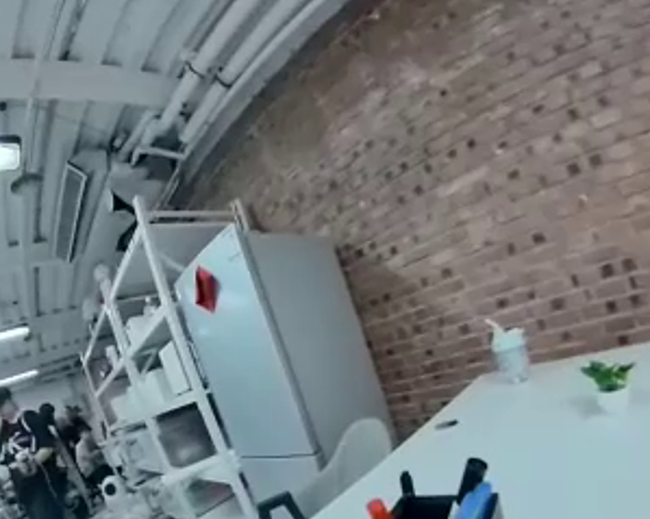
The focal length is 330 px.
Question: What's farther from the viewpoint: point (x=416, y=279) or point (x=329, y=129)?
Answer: Point (x=329, y=129).

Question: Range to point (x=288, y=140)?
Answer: About 184 cm.

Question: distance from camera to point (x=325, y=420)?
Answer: About 106 cm.

